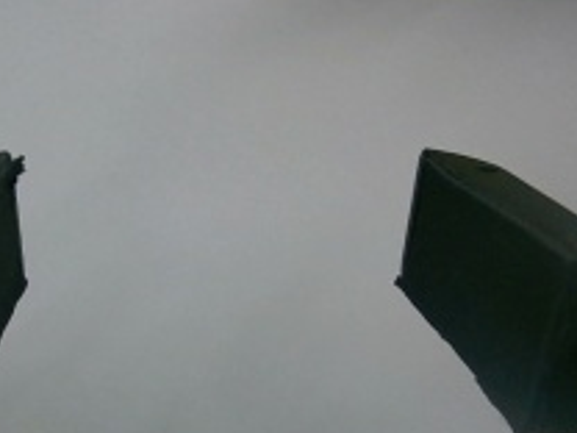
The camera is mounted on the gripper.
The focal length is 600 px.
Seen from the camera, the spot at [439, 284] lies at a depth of 4.2 in.
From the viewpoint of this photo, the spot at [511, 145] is 11.1 in away.
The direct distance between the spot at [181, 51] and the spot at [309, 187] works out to 4.2 in.
